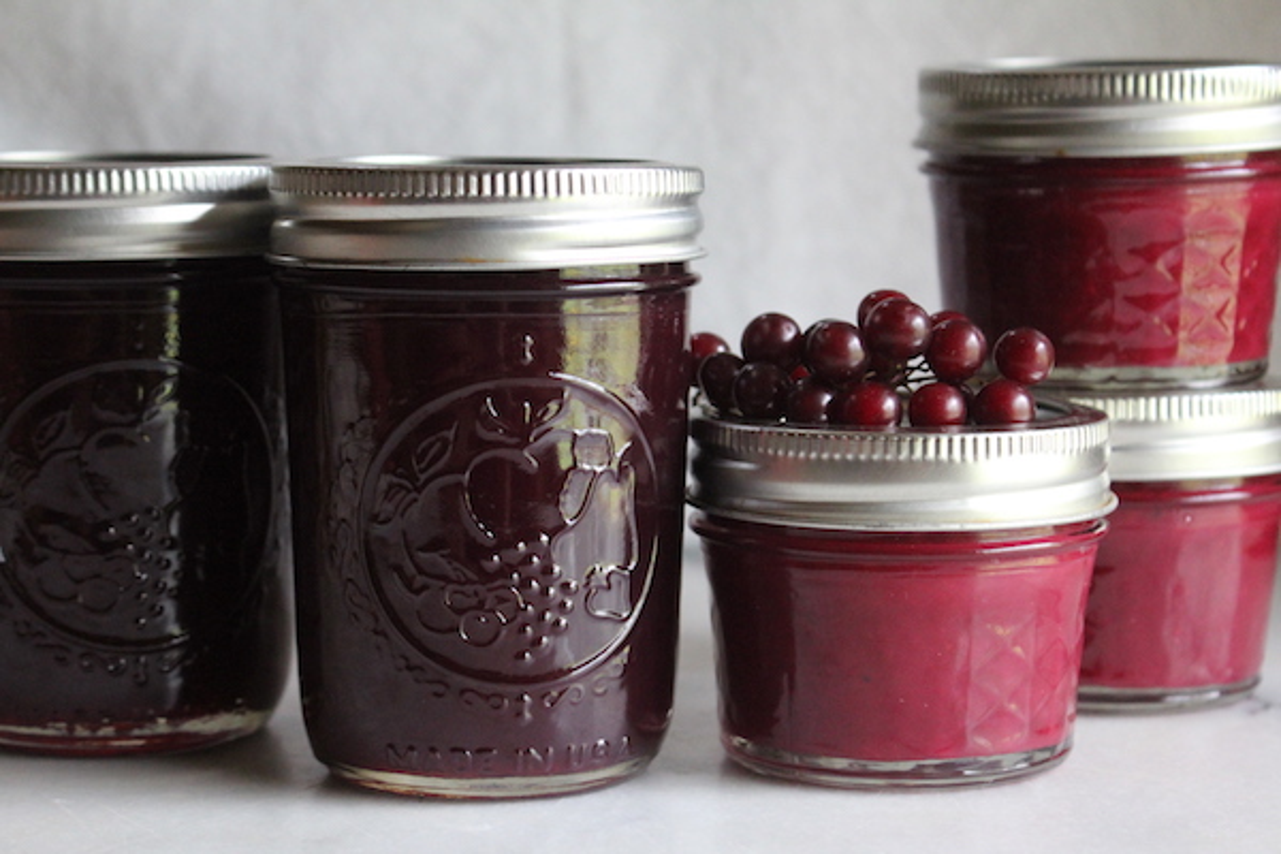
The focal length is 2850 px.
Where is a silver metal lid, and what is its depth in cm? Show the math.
Position in the image: (485, 214)
Opposite edges: (280, 214), (699, 214)
Apparent size = 699 − 280 = 419 px
Actual size ≈ 6.9 cm
Depth = focal length × actual size / apparent size = 2850 × 6.9 / 419 = 46.9 cm
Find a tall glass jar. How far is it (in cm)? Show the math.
Position in the image: (485, 466)
Opposite edges: (485, 165), (485, 793)
Apparent size = 793 − 165 = 628 px
Actual size ≈ 10.6 cm
Depth = focal length × actual size / apparent size = 2850 × 10.6 / 628 = 48.1 cm
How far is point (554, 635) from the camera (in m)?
0.485
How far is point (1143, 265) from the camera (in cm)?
54.5
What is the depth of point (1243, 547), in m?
0.552
